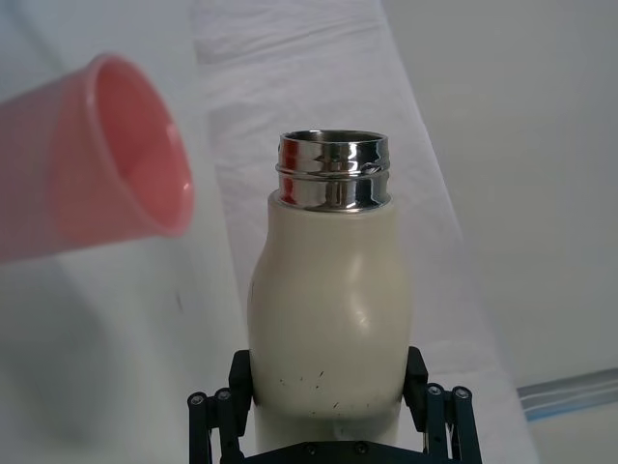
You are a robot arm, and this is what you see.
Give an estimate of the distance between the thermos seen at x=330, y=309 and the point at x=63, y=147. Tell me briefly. About 3.8 inches apart.
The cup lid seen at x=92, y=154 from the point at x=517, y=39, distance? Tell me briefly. Around 30.8 inches.
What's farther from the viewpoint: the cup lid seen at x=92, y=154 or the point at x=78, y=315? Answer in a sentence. The point at x=78, y=315 is the more distant one.
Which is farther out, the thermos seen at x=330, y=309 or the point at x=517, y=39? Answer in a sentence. The point at x=517, y=39 is the more distant one.
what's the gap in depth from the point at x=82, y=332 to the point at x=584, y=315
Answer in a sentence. I'd say 18.6 inches.
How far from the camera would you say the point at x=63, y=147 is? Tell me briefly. Roughly 4.4 inches.
